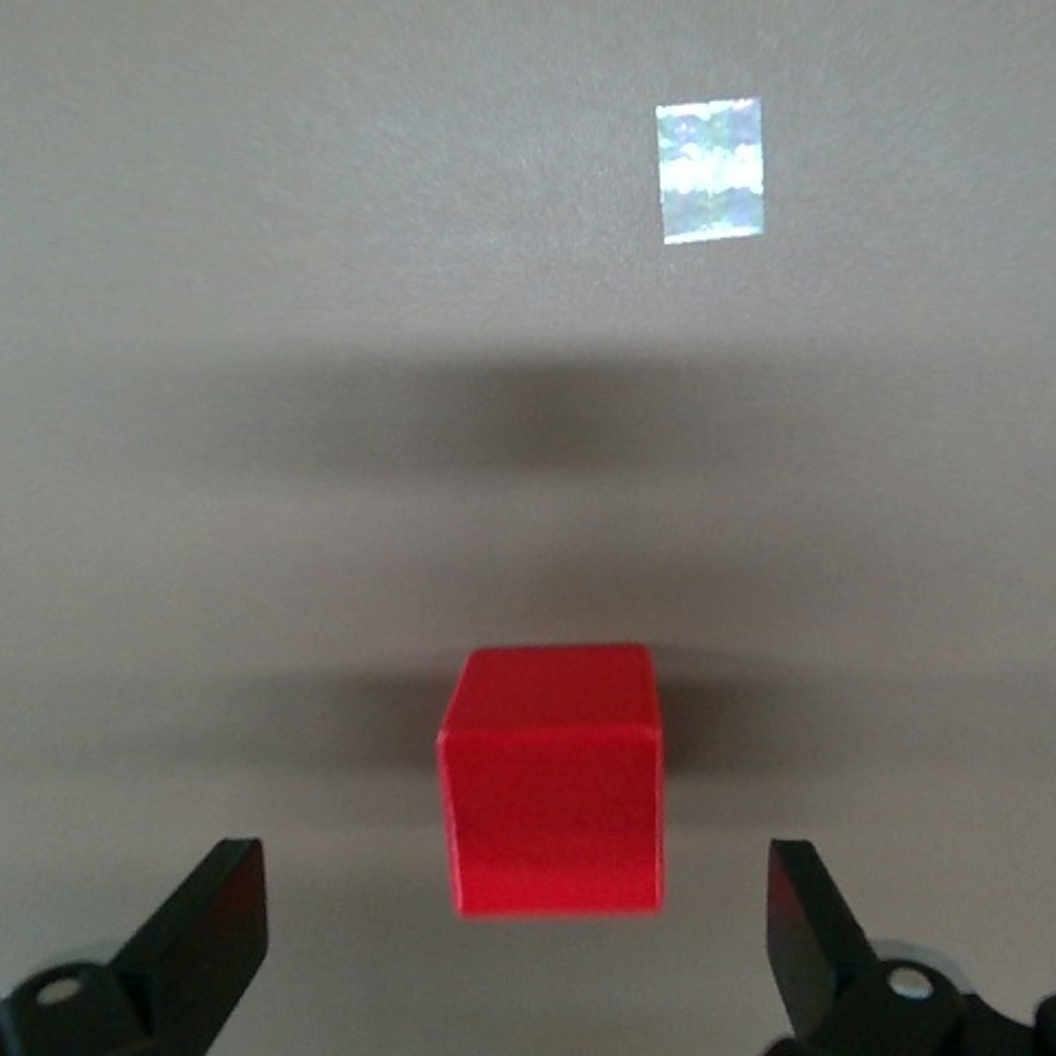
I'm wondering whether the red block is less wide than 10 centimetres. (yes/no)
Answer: Yes.
